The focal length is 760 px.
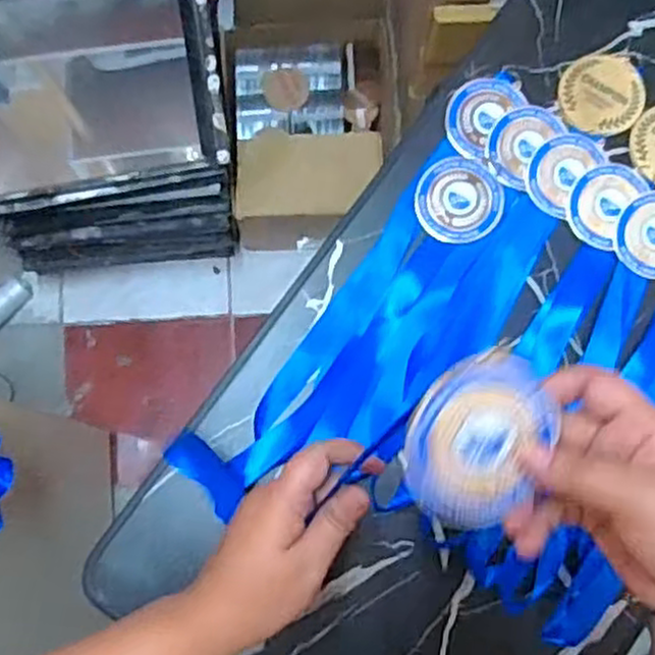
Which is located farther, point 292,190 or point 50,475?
point 292,190

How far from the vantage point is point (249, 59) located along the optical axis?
1358 mm

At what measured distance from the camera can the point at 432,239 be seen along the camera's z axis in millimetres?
658

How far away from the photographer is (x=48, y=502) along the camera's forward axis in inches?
39.80

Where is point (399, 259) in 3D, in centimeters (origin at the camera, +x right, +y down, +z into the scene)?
(6.2, -5.8, 65.3)

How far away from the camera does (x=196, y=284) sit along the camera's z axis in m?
1.409

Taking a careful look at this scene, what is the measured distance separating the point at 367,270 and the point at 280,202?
656mm

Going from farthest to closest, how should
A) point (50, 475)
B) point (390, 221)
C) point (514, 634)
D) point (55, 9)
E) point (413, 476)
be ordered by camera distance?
point (55, 9) > point (50, 475) > point (390, 221) > point (514, 634) > point (413, 476)

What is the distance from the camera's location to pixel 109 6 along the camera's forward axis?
122.2 centimetres

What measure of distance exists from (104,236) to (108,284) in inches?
7.88

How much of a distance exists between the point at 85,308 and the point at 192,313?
19.3 centimetres

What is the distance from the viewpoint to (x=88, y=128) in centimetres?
159.6

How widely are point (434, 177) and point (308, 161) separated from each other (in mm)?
625

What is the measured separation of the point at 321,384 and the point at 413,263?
5.18 inches

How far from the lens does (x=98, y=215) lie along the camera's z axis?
3.888 feet

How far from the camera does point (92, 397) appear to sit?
1.371m

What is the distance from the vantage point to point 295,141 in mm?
1247

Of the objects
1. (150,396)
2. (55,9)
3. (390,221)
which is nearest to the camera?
(390,221)

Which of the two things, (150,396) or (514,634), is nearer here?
(514,634)

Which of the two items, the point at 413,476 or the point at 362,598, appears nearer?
the point at 413,476

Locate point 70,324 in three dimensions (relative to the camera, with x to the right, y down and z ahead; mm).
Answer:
(-454, -4, 1360)

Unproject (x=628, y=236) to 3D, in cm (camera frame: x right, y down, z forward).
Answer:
(25.8, -7.7, 65.8)

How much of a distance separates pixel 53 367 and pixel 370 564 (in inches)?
35.95
